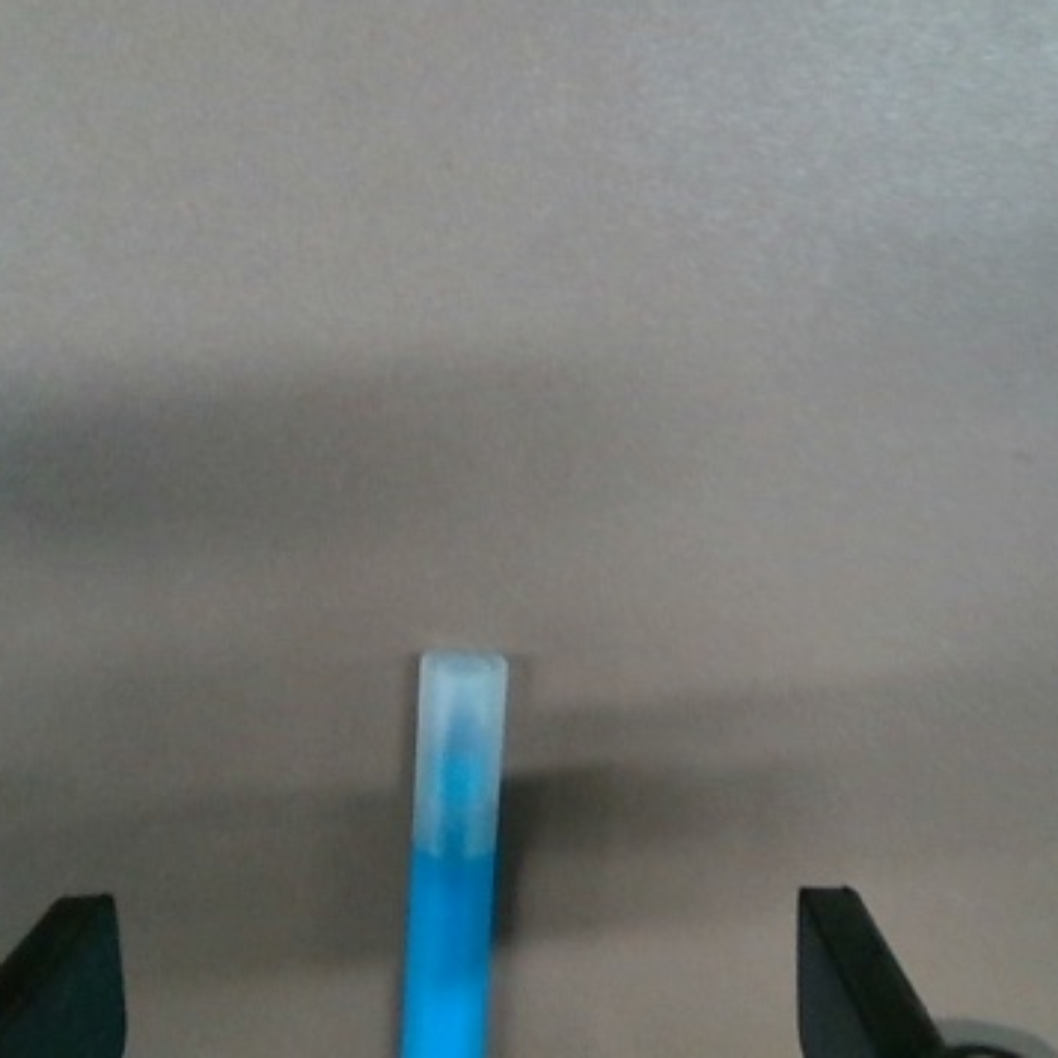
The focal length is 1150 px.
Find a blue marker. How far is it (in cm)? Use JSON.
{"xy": [465, 687], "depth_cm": 20.0}
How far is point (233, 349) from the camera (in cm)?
19.3
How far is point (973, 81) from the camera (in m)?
0.18
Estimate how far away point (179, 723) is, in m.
0.21
